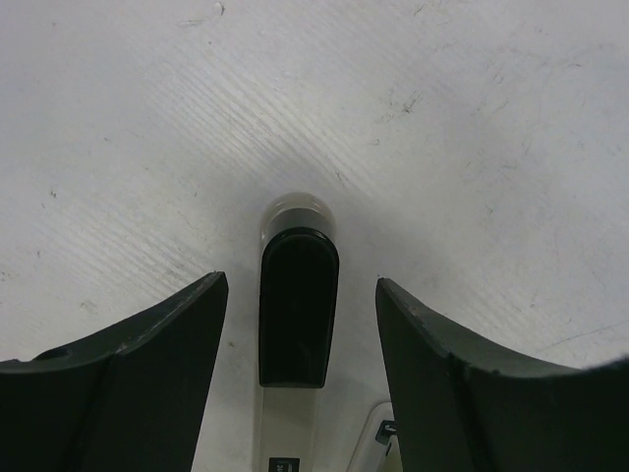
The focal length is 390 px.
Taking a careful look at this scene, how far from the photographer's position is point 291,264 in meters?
0.133

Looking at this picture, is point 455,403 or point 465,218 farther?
point 465,218

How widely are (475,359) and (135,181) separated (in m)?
0.165

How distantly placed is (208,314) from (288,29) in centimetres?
13.2

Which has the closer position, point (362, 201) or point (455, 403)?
point (455, 403)

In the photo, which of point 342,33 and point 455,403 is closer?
point 455,403

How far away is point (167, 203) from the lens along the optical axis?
0.602ft

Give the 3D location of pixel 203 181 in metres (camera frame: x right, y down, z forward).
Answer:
(-0.051, -0.028, 0.183)

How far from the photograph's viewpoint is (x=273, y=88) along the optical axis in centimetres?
17.9

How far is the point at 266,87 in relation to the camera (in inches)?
7.04

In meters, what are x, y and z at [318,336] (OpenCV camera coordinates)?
(0.002, 0.035, 0.142)

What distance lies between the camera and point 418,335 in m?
0.089

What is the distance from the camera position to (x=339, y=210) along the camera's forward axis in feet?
0.625

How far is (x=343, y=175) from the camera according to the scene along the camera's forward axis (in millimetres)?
188

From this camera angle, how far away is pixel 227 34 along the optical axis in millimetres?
174

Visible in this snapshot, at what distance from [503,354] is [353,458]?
16.7 cm

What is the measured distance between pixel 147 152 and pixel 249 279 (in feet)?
0.251
